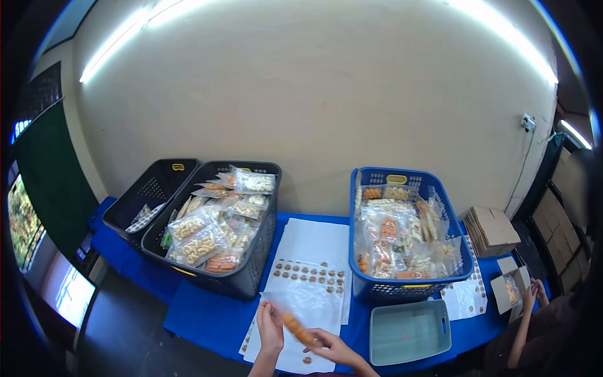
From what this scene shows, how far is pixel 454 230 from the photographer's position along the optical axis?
1.903 ft

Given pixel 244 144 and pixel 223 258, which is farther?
pixel 244 144

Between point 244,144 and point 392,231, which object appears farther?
point 244,144

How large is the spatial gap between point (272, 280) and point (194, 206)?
0.446 meters

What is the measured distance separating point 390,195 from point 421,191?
0.174 m

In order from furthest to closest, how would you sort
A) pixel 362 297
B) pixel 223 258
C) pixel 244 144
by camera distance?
pixel 244 144
pixel 362 297
pixel 223 258

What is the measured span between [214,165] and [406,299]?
3.409 ft

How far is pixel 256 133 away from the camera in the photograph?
2.755 ft

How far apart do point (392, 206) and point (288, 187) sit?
0.515 m

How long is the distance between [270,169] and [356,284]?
1.883ft

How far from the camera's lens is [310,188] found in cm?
96.6

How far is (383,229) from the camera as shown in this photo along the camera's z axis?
2.178ft

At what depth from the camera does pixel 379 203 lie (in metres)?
0.836

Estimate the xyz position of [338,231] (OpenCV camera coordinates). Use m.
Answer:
(0.173, 0.203, 0.957)

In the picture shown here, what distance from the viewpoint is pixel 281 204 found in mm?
1033

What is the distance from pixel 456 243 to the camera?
0.520m

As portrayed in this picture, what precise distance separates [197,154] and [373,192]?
0.943 metres

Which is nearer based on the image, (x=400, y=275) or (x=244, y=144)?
(x=400, y=275)

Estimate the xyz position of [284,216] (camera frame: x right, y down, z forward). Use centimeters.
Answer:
(-10.9, 13.8, 105.0)

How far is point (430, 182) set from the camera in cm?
79.1

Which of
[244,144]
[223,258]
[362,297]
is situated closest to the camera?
[223,258]

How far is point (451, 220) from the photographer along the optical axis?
0.591 m

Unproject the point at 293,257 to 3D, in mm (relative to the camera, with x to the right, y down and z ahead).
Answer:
(-50, 301, 850)
